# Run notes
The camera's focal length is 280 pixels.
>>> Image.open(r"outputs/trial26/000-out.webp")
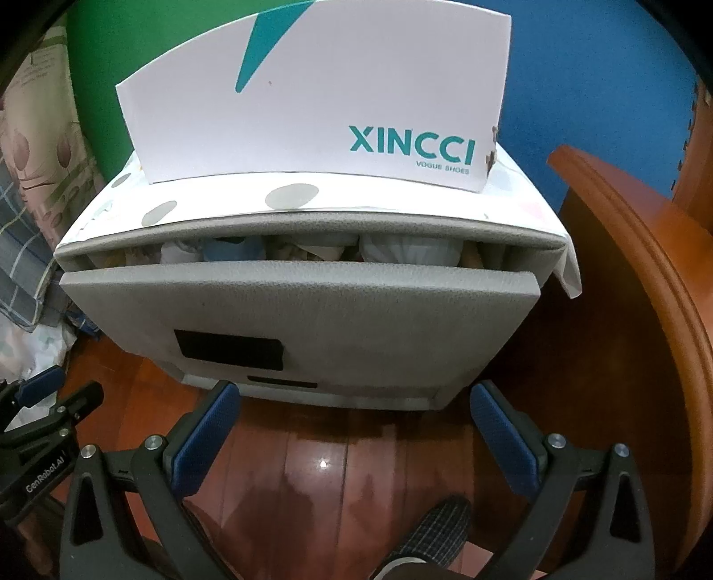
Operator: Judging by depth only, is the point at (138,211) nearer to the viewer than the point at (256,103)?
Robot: no
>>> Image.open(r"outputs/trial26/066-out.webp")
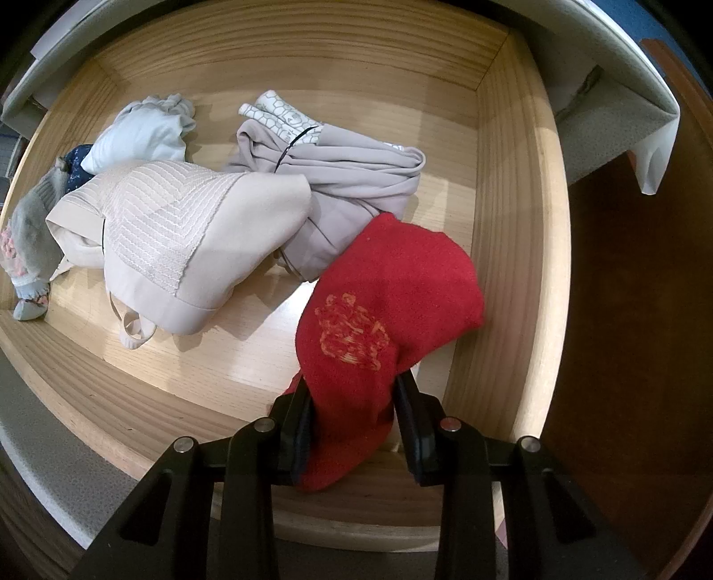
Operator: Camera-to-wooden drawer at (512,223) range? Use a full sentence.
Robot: From the lens, the wooden drawer at (512,223) is about 11.7 cm away.
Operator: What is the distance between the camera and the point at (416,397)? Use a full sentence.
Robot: Seen from the camera, the point at (416,397) lies at a depth of 9.2 cm.
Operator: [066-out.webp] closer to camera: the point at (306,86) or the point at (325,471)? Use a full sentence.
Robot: Between the point at (306,86) and the point at (325,471), the one more in the foreground is the point at (325,471).
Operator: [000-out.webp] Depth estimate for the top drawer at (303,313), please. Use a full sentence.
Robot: The range from the camera to the top drawer at (303,313) is 18.5 cm.
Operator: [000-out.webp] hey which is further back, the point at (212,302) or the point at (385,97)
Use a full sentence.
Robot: Between the point at (212,302) and the point at (385,97), the greater distance from the camera belongs to the point at (212,302).
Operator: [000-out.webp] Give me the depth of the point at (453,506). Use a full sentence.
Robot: Seen from the camera, the point at (453,506) lies at a depth of 39.7 cm.
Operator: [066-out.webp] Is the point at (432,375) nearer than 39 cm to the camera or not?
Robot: yes
